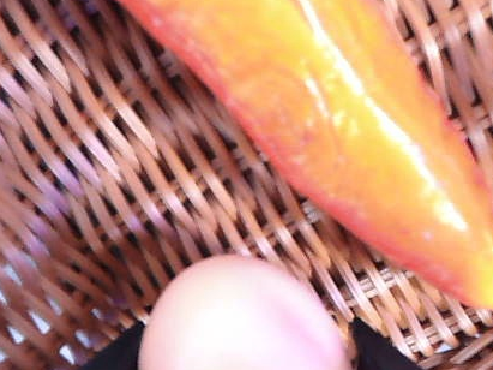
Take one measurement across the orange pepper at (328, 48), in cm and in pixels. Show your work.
Real size ≈ 3.1 cm
Edge pixels: (247, 130), (375, 3)
Size in pixels = sqrt((375 - 247)^2 + (130 - 3)^2) = 180 px
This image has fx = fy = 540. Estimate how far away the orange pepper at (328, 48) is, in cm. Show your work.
Depth = focal length * real size / size in pixels = 540 * 3.1 / 180 = 9.3 cm
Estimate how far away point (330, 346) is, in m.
0.100
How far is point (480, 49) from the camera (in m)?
0.115
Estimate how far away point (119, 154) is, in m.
0.124
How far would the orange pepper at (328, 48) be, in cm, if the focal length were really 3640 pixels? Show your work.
Depth = focal length * real size / size in pixels = 3640 * 3.1 / 180 = 62.7 cm
